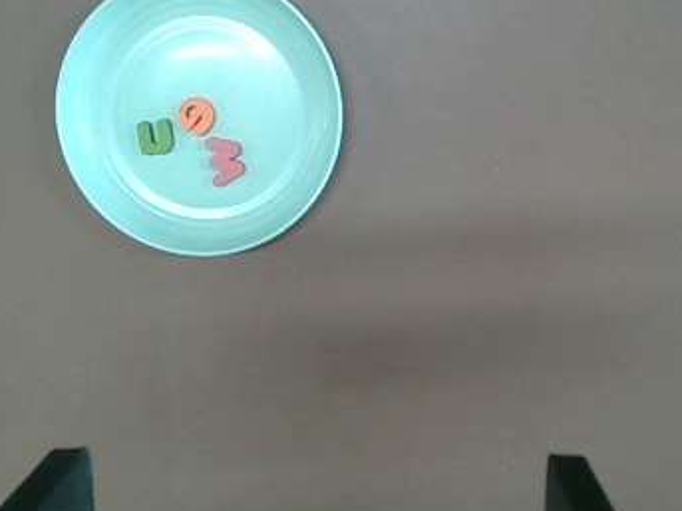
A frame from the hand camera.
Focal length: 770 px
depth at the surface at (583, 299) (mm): 567
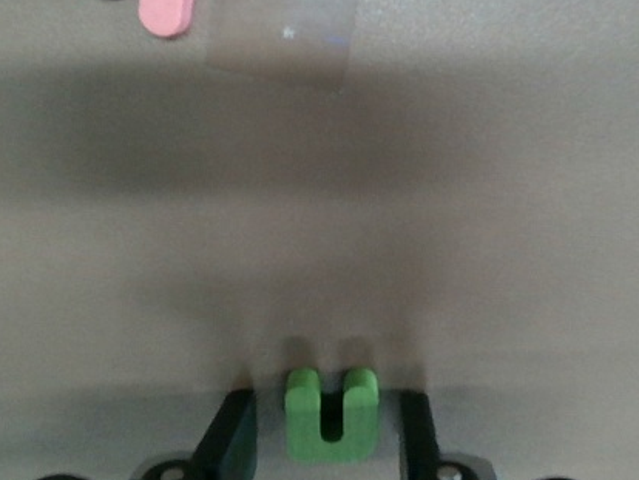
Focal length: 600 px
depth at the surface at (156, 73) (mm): 131
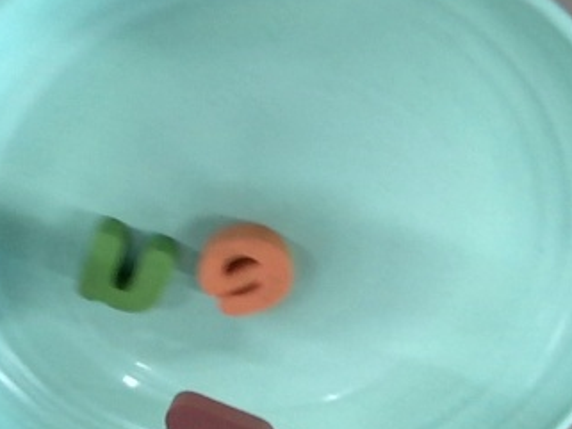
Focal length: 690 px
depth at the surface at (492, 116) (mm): 174
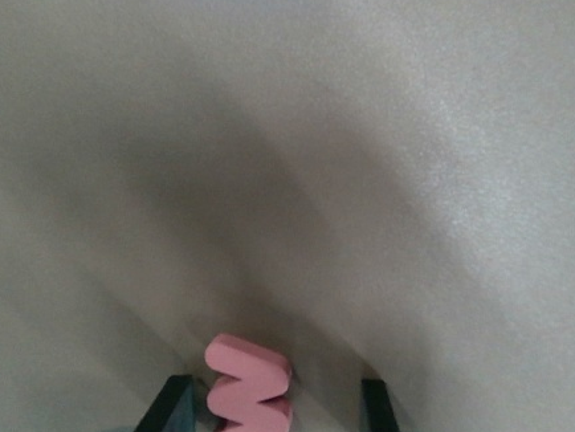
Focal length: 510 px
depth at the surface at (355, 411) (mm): 154
